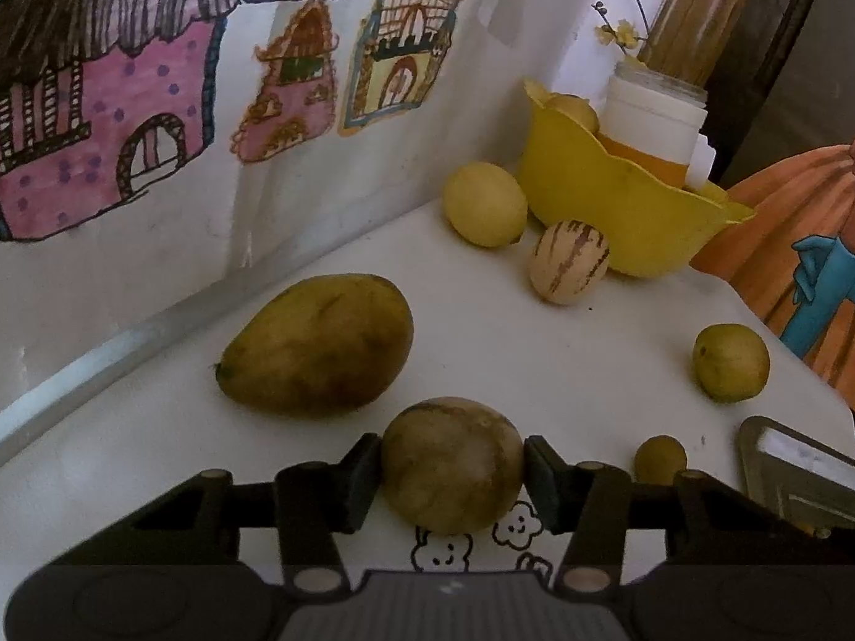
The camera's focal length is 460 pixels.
<question>Turned a quarter turn counterclockwise, would the small round fruit near 661,457 sit above the yellow lemon in the picture?</question>
<answer>yes</answer>
<question>Which way does the small round fruit near 661,457 travel if it's shoved inward, toward the photo's middle, right or left?</question>
<answer>left</answer>
<question>If rows were numbered upward starting from the bottom edge, which of the round brownish fruit near 452,473 or the pale striped melon would be in a lower-numbered row?</question>
<answer>the round brownish fruit</answer>
<question>If the pale striped melon were perfectly sharp in this shot, would any blur on the round brownish fruit near 452,473 come from it being in front of the focus or behind the focus?</question>
<answer>in front of the focus</answer>
<question>To centre the metal tray near 812,482, which direction would be productive to pan, right or left?</question>
<answer>right</answer>
<question>Would shoving the pale striped melon leftward bring it closer to the middle of the picture?</question>
<answer>yes</answer>
